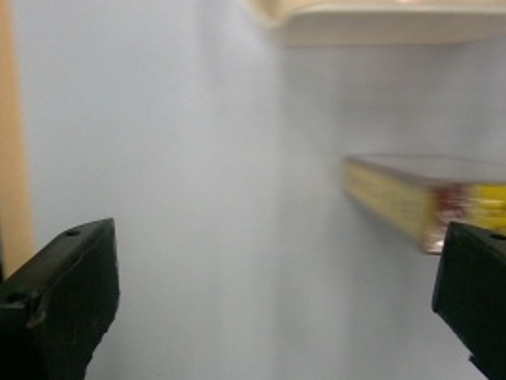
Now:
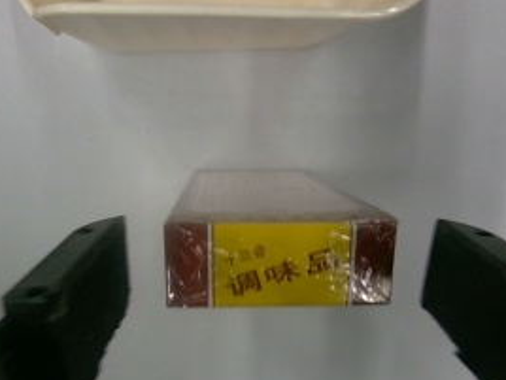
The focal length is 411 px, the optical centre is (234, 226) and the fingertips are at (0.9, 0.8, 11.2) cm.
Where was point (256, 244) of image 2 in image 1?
out of view
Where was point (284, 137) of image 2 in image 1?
[427, 127]
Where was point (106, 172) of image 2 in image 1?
[266, 156]
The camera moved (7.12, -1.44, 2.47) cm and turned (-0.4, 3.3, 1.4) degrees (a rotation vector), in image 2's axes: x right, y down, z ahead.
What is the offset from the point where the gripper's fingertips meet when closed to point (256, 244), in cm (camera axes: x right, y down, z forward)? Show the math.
In image 1: out of view, so can't triangulate
Depth ≈ 10.3 cm
Right of the camera = (x − centre x) × depth ÷ focal length = (256 − 234) × 10.3 ÷ 411 = 0.6 cm
Down from the camera = (y − centre y) × depth ÷ focal length = (244 − 226) × 10.3 ÷ 411 = 0.5 cm
Offset = (right, down, depth) − fingertips = (0.6, 0.5, 10.3) − (0.9, 0.8, 11.2) = (-0.3, -0.3, -0.9) cm
Between the fingers? yes
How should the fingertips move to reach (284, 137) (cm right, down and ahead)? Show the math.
In image 1: (427, 127)
Lens distortion: small
Without the rotation = (427, 127) rotated by (0.4, -3.3, -1.4) degrees = (397, 122)
Parallax in x = 397 − 284 = 113 px
Pixels from centre = 397 − 234 = 163 px
Depth = (focal length × move right − pixels from centre × move ahead) ÷ parallax = (411 × 7.12 − 163 × 2.47) ÷ 113 = (2926.32 − 402.61) ÷ 113 = 2523.71 ÷ 113 = 22.3 cm
Right of the camera = (x − centre x) × depth ÷ focal length = (284 − 234) × 22.3 ÷ 411 = 2.7 cm
Down from the camera = (y − centre y) × depth ÷ focal length = (137 − 226) × 22.3 ÷ 411 = -4.8 cm
Offset = (right, down, depth) − fingertips = (2.7, -4.8, 22.3) − (0.9, 0.8, 11.2) = (1.8, -5.6, 11.1) cm
Between the fingers? no
